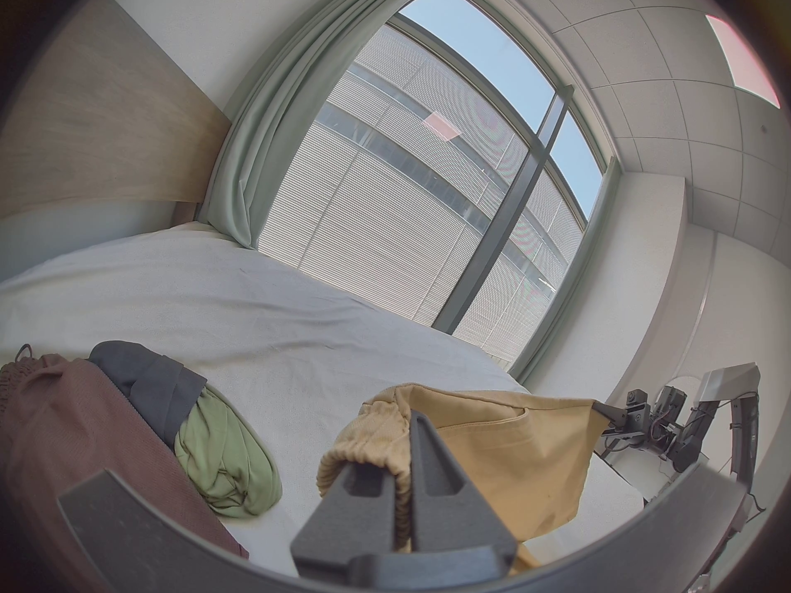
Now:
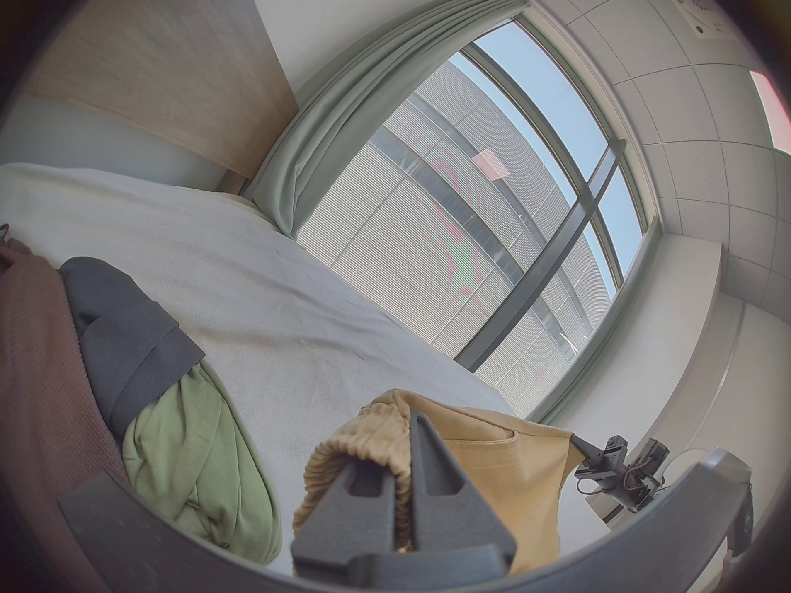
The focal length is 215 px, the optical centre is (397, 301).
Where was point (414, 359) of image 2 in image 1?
[385, 336]
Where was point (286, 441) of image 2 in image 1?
[276, 424]
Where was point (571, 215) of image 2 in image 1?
[525, 165]
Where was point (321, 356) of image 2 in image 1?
[294, 356]
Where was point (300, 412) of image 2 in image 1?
[283, 402]
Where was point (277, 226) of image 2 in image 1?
[237, 242]
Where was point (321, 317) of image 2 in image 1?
[290, 322]
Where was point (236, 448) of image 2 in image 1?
[241, 433]
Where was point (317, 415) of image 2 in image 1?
[296, 401]
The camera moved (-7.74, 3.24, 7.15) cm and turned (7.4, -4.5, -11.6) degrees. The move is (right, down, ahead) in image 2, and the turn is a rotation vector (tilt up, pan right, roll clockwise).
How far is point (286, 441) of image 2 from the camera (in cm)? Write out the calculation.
Same point in image 1: (276, 424)
Lens distortion: too large to triangulate
Depth by eye ≈ 17.1 cm
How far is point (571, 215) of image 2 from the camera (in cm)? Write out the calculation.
Same point in image 1: (525, 165)
Lens distortion: too large to triangulate
Depth by eye ≈ 128.7 cm
